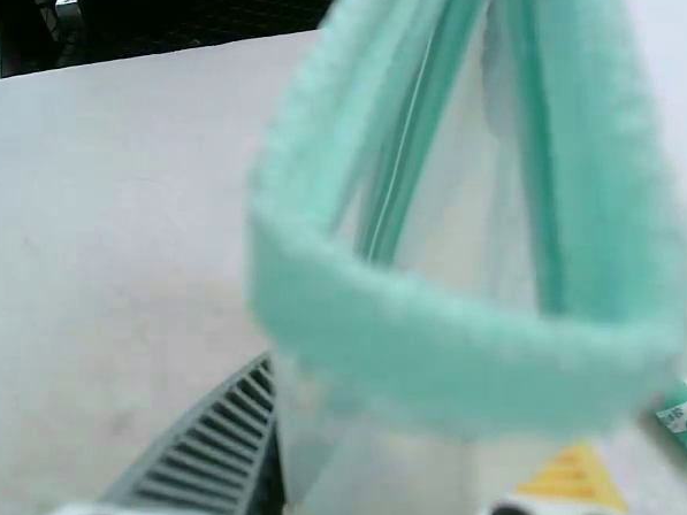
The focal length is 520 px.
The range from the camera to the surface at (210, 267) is 29 centimeters.
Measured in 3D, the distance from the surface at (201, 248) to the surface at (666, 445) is 25 centimeters.
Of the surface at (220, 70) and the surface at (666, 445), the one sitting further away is the surface at (220, 70).
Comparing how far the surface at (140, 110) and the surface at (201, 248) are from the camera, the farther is the surface at (140, 110).
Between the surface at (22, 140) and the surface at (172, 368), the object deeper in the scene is the surface at (22, 140).
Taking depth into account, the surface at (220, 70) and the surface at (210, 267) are 18 centimeters apart.
